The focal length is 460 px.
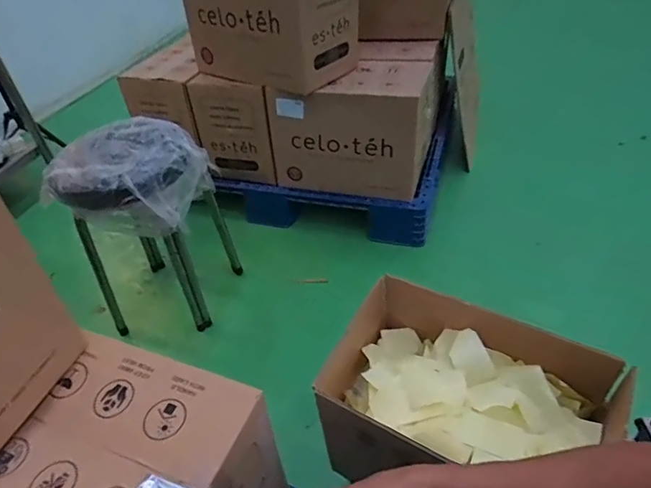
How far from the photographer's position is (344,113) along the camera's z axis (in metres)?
1.29

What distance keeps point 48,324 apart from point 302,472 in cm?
85.6

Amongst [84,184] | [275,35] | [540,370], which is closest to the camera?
[540,370]

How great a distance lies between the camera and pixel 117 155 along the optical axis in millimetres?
1009

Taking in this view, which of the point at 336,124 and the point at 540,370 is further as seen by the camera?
the point at 336,124

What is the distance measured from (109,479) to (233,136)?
3.776 ft

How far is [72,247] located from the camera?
1.44 metres

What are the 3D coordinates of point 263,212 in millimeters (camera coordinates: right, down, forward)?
(-220, -111, 1611)

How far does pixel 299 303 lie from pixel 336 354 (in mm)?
575

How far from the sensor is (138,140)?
1044 millimetres

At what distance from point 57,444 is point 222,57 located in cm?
116.9

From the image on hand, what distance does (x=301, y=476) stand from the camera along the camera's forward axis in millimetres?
1183

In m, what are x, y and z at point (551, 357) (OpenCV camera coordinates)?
(0.335, 0.168, 0.704)

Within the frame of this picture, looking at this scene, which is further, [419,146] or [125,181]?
[419,146]

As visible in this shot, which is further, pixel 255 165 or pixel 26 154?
pixel 26 154

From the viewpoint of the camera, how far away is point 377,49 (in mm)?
1493

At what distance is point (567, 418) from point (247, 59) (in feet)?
3.87

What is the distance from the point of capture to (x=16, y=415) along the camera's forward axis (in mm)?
531

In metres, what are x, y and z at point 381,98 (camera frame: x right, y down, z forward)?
(0.147, -0.387, 1.229)

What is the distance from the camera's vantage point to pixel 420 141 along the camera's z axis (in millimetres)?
1329

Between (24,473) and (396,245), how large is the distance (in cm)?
119.7

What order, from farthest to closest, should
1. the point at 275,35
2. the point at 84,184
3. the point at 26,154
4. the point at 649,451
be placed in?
the point at 26,154
the point at 275,35
the point at 84,184
the point at 649,451

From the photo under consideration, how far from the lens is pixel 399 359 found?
78.0 cm
